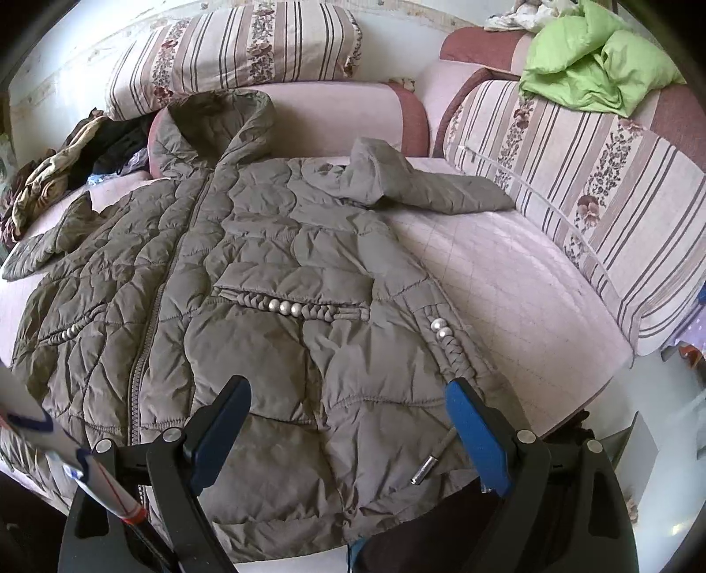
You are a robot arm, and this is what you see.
### Report the depth value at the point at <371, 400>.
a. 79 mm
b. 168 mm
c. 356 mm
b

### Report the depth value at the point at <325, 380>.
a. 88 mm
b. 189 mm
b

### Report the depth value at the point at <502, 246>.
a. 657 mm
b. 394 mm
b

### Report the depth value at the point at <346, 113>.
a. 323 mm
b. 603 mm
c. 1127 mm
d. 173 mm
b

### Report the depth value at the point at <270, 220>.
a. 142 mm
b. 65 mm
c. 312 mm
c

### Report the depth value at the point at <221, 102>.
a. 276 mm
b. 164 mm
c. 465 mm
c

### How far away from the viewer does the point at <177, 308> sit?
a. 105 mm
b. 206 mm
b

